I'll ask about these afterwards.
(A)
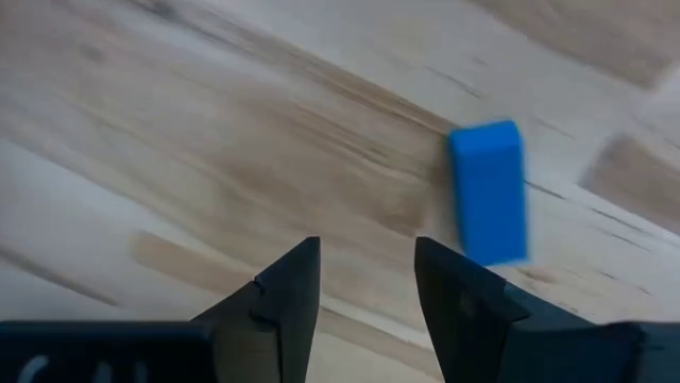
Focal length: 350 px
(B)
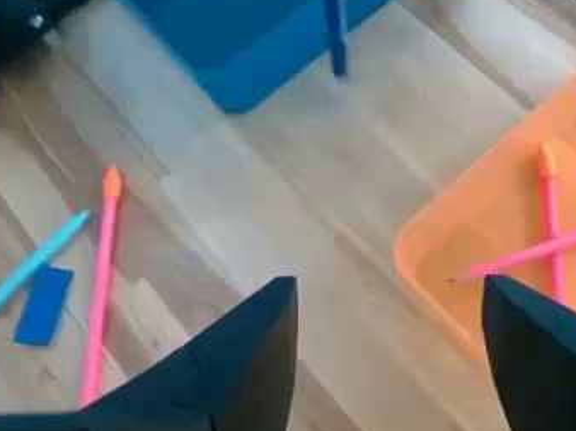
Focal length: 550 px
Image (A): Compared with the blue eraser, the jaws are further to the left in the image.
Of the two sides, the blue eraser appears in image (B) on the left.
